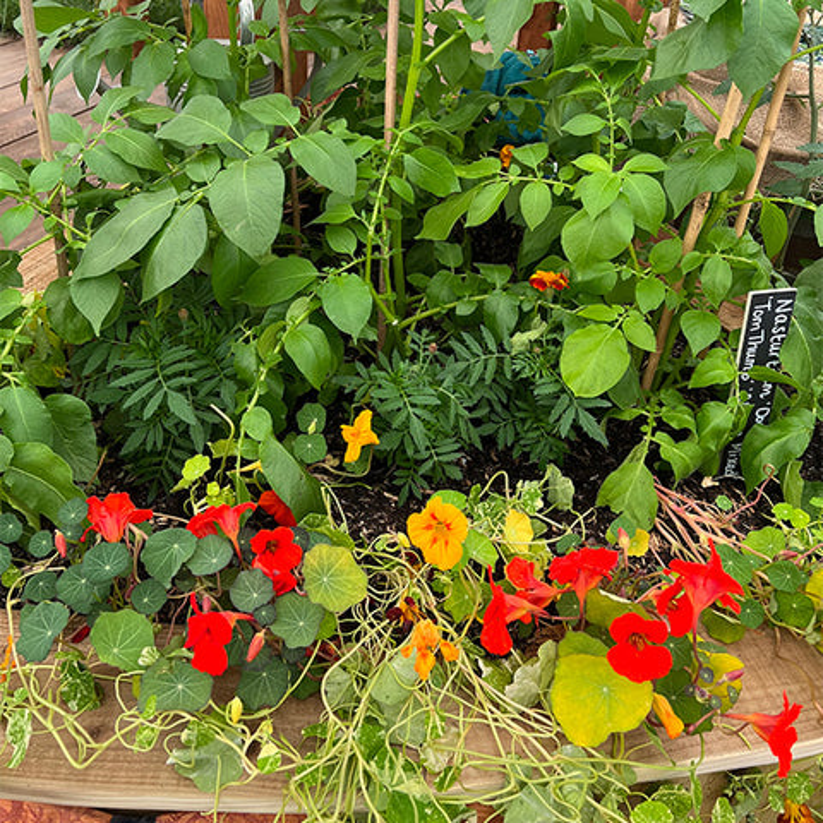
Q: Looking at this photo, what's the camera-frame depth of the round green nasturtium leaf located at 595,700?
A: 79.0 cm
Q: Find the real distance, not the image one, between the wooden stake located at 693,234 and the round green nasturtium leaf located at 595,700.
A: 38.4 cm
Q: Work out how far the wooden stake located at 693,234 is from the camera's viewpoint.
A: 99.2 cm
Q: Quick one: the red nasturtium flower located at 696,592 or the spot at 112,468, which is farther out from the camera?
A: the spot at 112,468
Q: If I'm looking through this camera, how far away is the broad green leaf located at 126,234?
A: 87.7 cm
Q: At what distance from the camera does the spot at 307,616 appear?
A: 81.2 cm
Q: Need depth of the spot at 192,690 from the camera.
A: 78.9 cm
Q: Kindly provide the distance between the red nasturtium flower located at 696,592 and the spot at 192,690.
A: 31.0 cm
